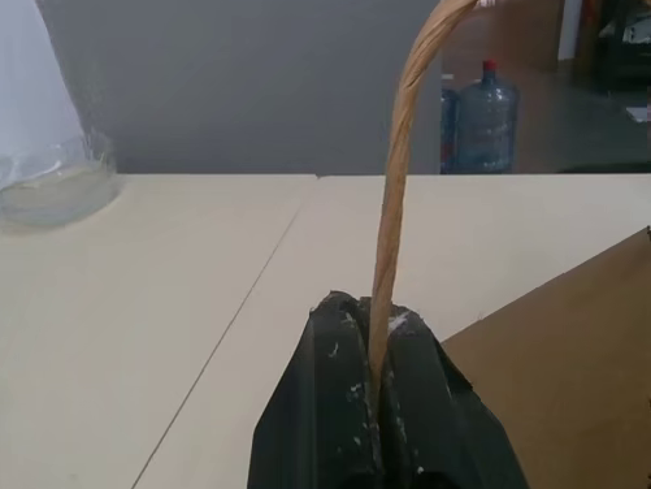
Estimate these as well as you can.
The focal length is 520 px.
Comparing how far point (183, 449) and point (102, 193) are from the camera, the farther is point (102, 193).
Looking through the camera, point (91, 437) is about 31.6cm away.
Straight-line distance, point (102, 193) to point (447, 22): 61.4cm.
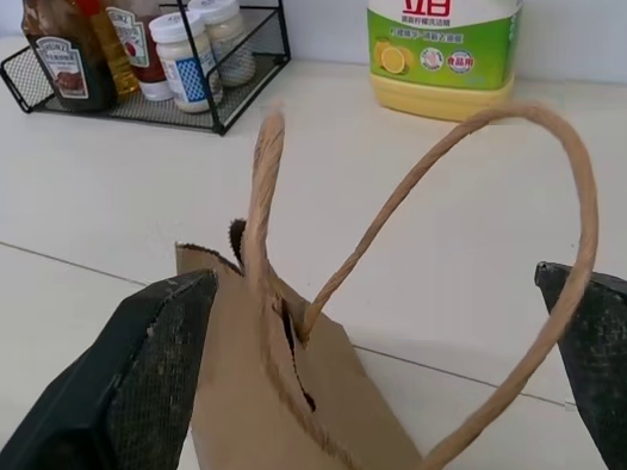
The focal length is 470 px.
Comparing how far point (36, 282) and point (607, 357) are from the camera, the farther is point (36, 282).
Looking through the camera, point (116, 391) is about 6.1cm away.
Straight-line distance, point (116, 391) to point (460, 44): 44.0cm.
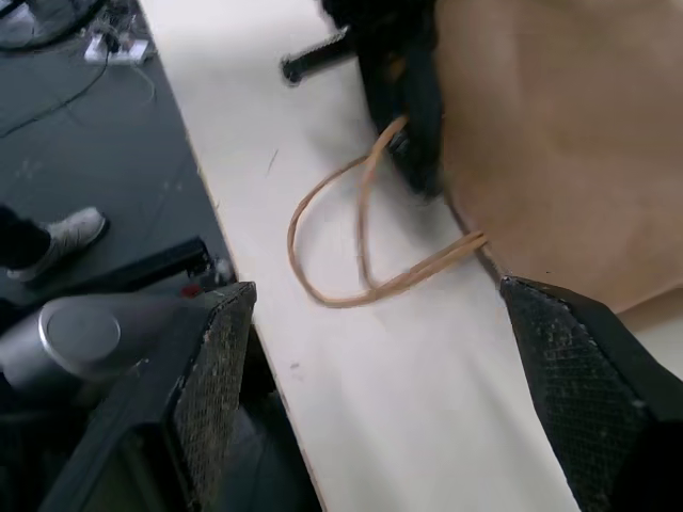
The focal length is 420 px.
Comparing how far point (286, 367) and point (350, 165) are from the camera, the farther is point (350, 165).
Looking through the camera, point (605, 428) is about 6.4cm away.
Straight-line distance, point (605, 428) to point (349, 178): 19.3cm.
